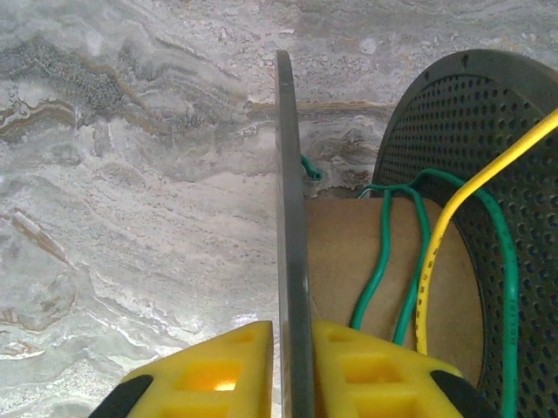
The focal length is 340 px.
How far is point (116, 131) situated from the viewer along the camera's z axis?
9.02 inches

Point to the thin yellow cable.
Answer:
(488, 171)

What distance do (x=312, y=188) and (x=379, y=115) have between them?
0.067 meters

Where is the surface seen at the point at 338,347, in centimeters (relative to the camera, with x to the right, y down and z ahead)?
(1.2, 3.0, 7.3)

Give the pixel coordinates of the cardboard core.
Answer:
(349,253)

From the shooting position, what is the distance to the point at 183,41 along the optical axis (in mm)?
220

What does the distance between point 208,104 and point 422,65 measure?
0.145 m

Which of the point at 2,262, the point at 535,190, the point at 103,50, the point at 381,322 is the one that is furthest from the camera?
the point at 2,262

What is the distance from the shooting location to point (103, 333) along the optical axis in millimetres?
257

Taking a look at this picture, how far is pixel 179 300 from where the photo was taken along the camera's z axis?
0.253 m

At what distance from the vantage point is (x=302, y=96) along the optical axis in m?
0.228

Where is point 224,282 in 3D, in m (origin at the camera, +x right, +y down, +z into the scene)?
(-0.043, 0.054, 0.252)

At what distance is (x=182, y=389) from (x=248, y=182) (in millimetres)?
183

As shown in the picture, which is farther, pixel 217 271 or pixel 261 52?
pixel 217 271

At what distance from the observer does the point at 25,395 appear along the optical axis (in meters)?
0.265

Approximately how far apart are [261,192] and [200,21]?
0.385ft

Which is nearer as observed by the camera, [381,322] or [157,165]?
[381,322]

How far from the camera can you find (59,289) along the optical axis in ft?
0.817

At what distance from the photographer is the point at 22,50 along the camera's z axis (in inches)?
8.59
